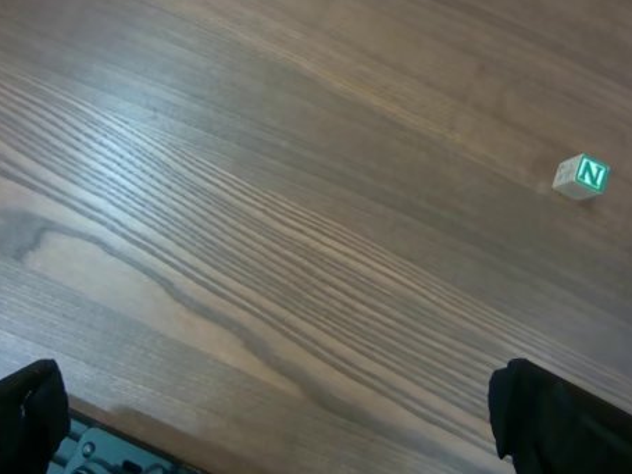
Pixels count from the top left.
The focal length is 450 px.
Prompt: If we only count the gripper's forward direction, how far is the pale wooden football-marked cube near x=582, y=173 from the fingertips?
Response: ~12.6 inches

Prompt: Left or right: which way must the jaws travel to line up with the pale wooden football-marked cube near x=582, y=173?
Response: right

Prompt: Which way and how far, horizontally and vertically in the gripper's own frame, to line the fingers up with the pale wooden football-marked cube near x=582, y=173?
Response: 10.7 inches right, 2.6 inches down

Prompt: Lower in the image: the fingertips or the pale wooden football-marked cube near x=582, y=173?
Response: the fingertips

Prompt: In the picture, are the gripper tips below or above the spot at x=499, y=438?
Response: above

